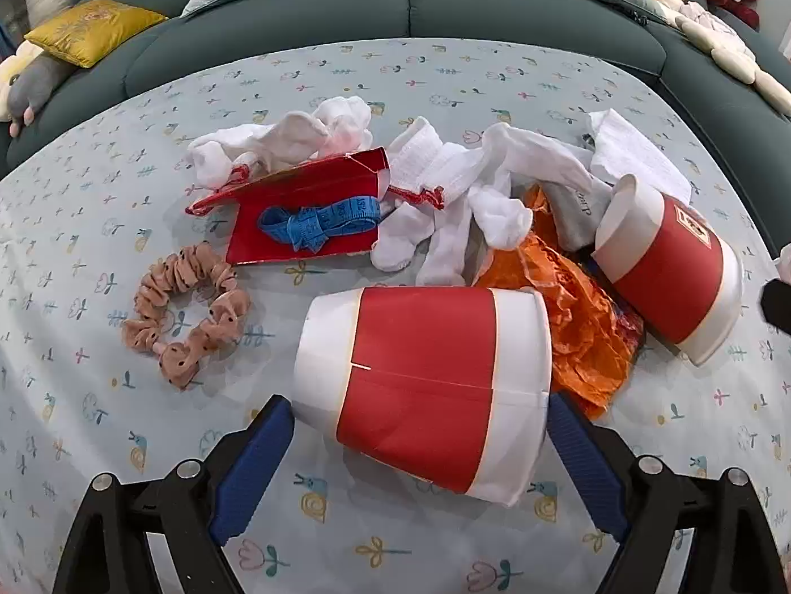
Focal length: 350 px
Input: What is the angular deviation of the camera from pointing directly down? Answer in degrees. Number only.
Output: 27
